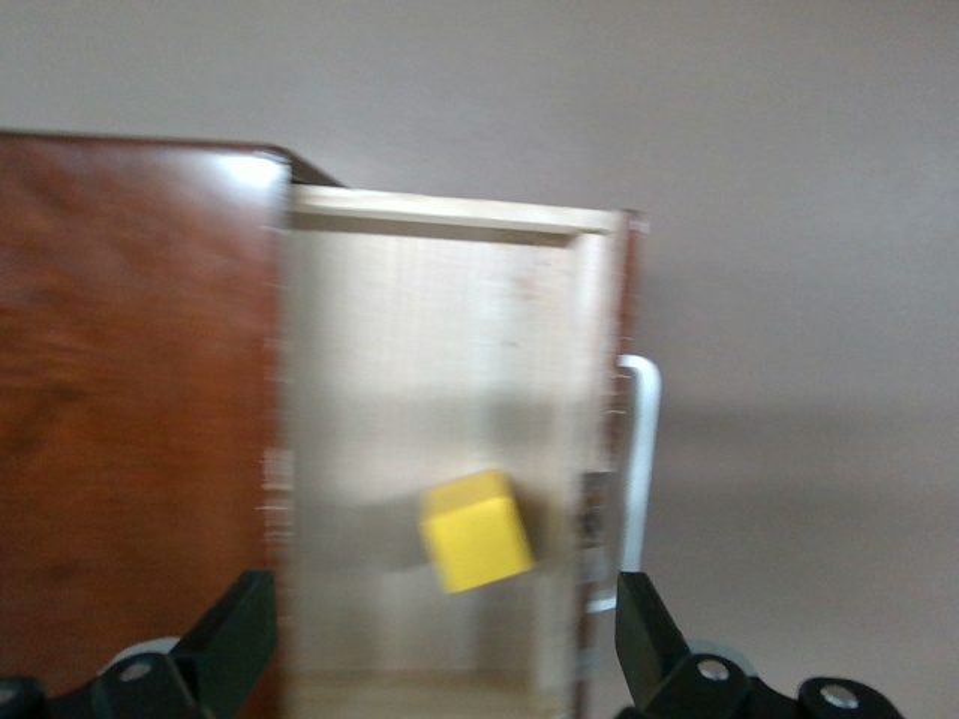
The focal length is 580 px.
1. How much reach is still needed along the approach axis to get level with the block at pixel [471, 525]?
Approx. 0.171 m.
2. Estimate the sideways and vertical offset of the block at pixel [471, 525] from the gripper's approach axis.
Right: 0.002 m, down: 0.046 m.
